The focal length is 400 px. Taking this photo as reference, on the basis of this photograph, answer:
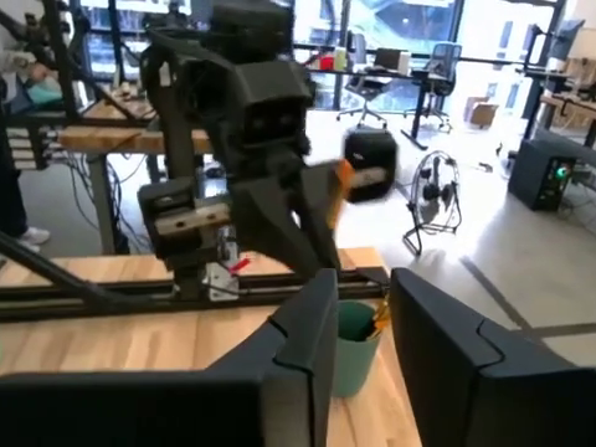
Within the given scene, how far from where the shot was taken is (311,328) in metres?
0.071

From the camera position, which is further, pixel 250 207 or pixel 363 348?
pixel 363 348

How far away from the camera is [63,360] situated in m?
0.631

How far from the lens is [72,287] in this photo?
68.3 cm

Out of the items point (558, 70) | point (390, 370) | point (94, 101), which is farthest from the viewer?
point (558, 70)

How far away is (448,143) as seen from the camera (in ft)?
15.696

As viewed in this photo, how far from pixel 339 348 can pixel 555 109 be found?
3838 mm

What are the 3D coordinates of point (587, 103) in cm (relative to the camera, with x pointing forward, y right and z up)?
(304.9, 235.2, 97.3)

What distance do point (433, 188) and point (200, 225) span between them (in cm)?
258.5

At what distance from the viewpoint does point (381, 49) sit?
449.7 cm

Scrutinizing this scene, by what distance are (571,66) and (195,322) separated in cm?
393.4

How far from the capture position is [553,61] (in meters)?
3.836

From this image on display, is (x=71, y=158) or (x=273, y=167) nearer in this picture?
(x=273, y=167)

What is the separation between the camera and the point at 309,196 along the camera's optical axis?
10.45 inches

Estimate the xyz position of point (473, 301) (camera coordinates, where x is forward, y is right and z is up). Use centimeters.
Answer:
(217.4, 98.1, -43.3)

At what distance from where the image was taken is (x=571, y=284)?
2343 millimetres

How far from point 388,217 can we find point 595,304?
4.689ft
